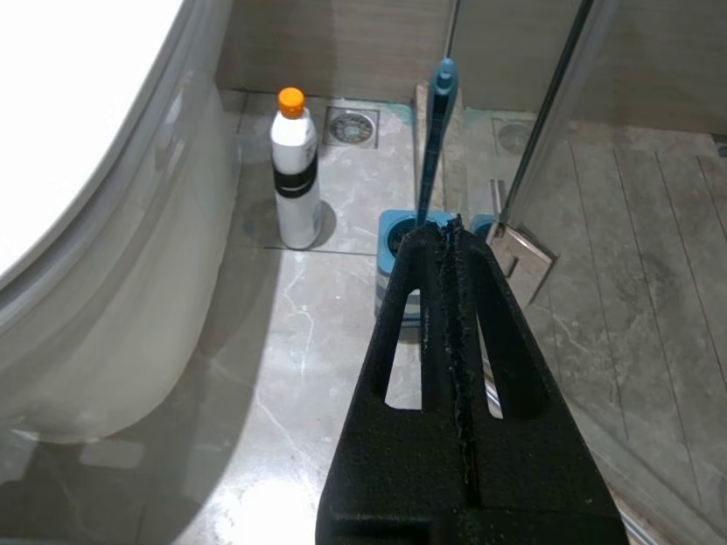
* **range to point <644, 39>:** 0.330 meters
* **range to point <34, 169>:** 0.399 meters
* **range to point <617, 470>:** 0.652 meters
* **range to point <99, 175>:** 0.387 meters
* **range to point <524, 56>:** 0.864 meters
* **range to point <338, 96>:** 0.989 meters
